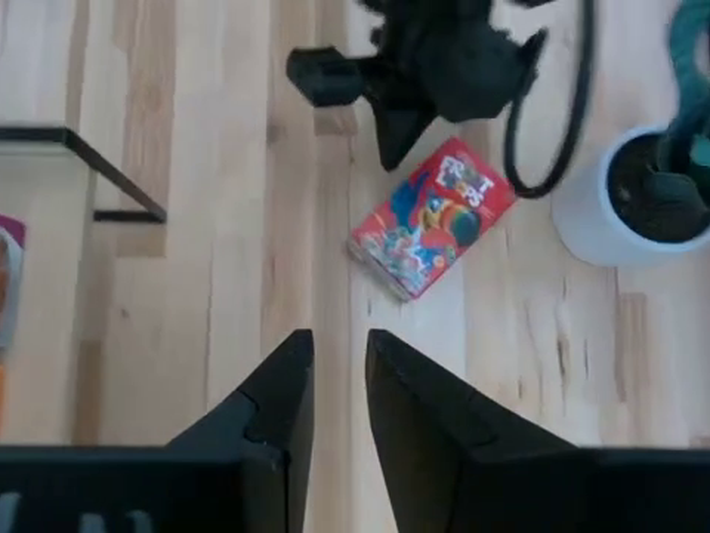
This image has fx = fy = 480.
Query: teleop check: sideways distance from claw to the white pot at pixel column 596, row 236? Answer in centimeters. Spell it out.
Result: right by twenty-three centimetres
Query: The red cereal box at pixel column 448, row 202: left or right of the hand?
Result: right
Query: How far forward of the tool tip is the white pot, along the tool axis? Answer in centimeters. Spell it out.
Result: twenty-six centimetres
Query: After going 10 centimetres forward, am I still short of the red cereal box at pixel column 448, row 202? (Y/N)
Result: Y
